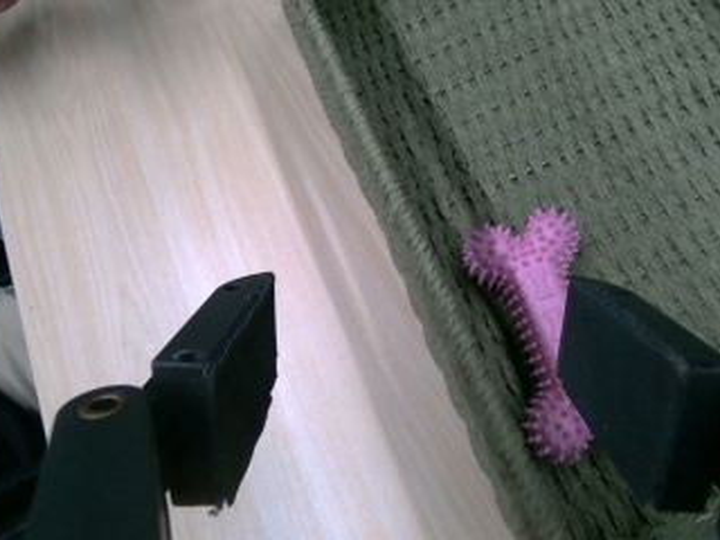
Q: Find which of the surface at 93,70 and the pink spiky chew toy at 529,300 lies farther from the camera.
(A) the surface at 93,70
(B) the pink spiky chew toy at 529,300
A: (A)
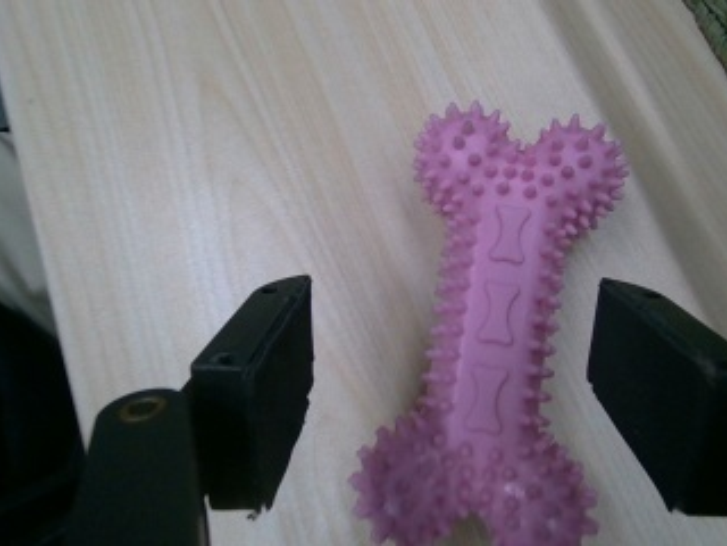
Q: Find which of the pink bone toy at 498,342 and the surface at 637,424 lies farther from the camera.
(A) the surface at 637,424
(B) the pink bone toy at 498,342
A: (B)
